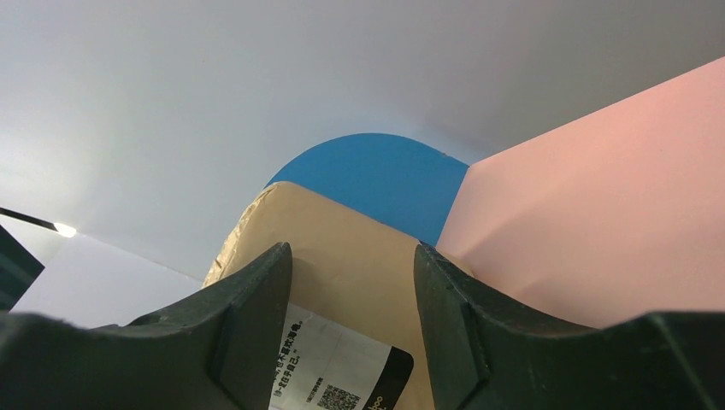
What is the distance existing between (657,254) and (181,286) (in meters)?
0.82

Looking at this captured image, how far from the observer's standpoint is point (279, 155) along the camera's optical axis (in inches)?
14.66

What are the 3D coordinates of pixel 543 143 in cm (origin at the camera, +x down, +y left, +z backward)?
(-3.1, -9.4, -18.8)

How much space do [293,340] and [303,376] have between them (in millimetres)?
14

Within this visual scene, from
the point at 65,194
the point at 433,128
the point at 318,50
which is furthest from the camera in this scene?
the point at 65,194

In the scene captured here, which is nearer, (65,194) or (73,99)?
(73,99)

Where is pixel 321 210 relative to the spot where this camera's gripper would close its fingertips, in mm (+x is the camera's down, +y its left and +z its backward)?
(-16, 13, -12)

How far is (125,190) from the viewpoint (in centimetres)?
53.7

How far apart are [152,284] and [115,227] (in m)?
0.15

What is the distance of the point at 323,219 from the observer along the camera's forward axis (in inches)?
6.28

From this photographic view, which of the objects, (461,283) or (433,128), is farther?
(433,128)

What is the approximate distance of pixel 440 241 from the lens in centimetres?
26.9

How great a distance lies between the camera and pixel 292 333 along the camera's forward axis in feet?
0.46

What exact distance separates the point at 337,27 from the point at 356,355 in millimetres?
203

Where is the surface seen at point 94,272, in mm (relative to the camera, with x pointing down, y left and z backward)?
(137, 533, -737)

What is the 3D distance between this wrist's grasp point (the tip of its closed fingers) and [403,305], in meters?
0.03

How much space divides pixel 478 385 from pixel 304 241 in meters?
0.10

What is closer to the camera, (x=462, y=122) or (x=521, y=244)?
(x=521, y=244)

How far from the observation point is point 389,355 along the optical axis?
142mm

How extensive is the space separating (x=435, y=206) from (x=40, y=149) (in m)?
0.56

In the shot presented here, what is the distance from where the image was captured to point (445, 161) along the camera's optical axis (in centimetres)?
28.0

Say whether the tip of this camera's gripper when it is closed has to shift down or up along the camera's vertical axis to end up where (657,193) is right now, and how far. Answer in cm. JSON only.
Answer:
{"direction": "up", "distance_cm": 2.1}

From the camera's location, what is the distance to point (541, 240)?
0.15 metres

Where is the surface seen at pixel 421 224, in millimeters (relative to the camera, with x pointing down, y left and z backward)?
(15, -45, -275)

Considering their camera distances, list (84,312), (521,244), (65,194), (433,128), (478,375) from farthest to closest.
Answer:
1. (84,312)
2. (65,194)
3. (433,128)
4. (521,244)
5. (478,375)

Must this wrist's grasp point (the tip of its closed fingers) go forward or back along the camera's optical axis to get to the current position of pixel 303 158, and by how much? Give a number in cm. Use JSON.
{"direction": "forward", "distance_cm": 11.7}

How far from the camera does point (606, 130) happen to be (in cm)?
14.3
